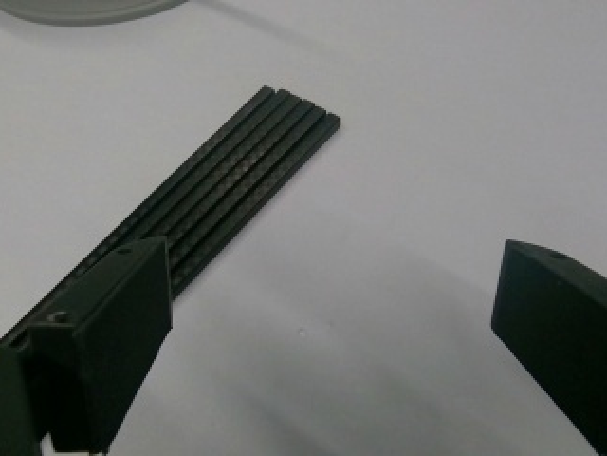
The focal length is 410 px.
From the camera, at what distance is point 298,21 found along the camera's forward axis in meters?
0.222

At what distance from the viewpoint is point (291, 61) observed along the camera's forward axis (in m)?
0.204

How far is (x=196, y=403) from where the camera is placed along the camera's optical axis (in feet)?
0.404

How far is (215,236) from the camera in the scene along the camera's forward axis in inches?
5.84

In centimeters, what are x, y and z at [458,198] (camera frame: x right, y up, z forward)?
(6.0, 1.1, 16.2)

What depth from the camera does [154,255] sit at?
8.5cm

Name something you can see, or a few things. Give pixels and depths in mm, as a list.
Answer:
- long black ridged strip (222, 194): 158 mm

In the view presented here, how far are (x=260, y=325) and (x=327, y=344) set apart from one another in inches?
0.89

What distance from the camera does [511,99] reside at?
0.625 feet

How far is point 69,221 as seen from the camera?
0.154m

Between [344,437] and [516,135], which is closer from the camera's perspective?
[344,437]

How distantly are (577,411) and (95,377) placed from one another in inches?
3.21

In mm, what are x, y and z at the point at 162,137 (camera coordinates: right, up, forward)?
(-62, 39, 177)

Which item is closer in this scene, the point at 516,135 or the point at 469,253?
the point at 469,253

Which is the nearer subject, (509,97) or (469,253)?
(469,253)

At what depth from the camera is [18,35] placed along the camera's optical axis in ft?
0.708

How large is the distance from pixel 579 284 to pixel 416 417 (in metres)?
0.069

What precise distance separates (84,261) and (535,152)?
183 millimetres
